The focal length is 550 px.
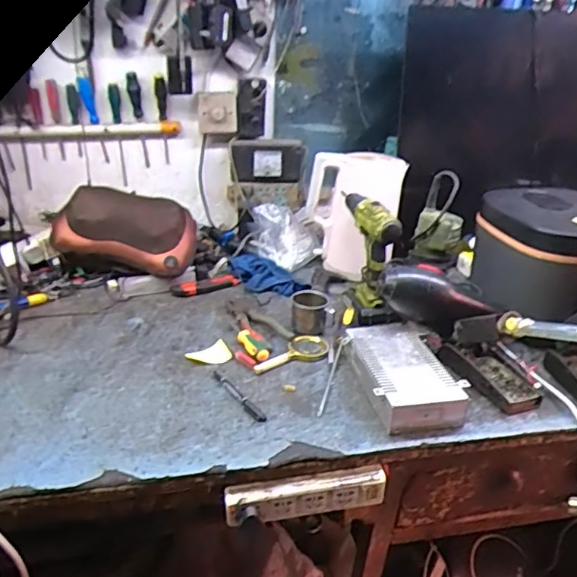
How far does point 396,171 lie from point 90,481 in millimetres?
937

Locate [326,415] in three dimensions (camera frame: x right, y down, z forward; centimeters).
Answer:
(5.7, 18.8, 80.6)

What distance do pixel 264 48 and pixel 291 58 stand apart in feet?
0.367

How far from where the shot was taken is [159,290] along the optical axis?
1.127 metres

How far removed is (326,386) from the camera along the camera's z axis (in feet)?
2.861

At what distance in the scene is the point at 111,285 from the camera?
1.145 meters

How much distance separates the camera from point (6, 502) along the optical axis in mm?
639

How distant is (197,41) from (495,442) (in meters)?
0.797

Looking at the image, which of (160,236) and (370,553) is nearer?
(370,553)

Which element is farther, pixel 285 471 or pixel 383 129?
pixel 383 129

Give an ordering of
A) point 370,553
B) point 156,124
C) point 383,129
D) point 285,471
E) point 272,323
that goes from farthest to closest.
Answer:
point 383,129 > point 156,124 > point 272,323 > point 370,553 > point 285,471

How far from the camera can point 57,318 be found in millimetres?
1023

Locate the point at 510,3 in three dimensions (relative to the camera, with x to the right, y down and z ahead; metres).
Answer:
(0.511, -0.657, 1.256)

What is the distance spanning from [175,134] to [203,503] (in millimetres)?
779

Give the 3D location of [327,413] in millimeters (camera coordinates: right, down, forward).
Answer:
(58, 185, 810)

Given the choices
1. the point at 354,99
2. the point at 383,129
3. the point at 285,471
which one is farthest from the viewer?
the point at 383,129

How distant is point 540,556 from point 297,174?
3.666ft

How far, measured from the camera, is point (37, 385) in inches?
32.77

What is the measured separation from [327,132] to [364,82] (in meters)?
0.157

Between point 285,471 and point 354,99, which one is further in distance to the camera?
point 354,99

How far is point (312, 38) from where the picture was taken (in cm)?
121.2

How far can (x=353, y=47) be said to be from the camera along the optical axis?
4.213 feet

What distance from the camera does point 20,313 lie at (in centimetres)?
101.0
